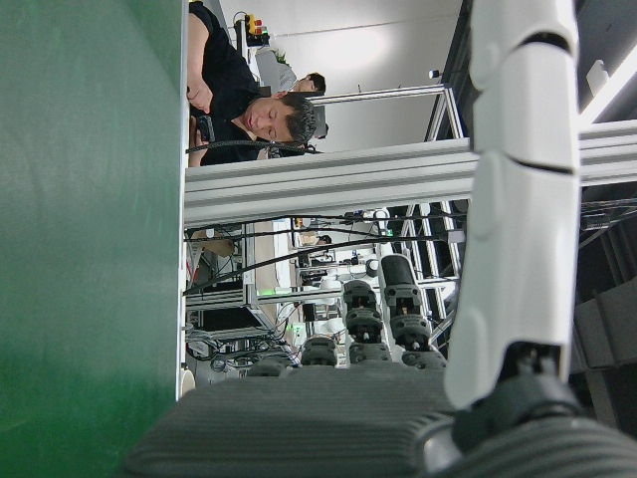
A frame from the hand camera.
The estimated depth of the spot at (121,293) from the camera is 23.6 centimetres.
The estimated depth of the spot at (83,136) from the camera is 20.9 centimetres.
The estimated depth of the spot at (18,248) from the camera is 15.4 centimetres.
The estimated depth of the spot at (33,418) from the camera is 15.2 centimetres.
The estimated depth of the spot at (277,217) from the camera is 50.3 centimetres.
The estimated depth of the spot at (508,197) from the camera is 6.0 centimetres.
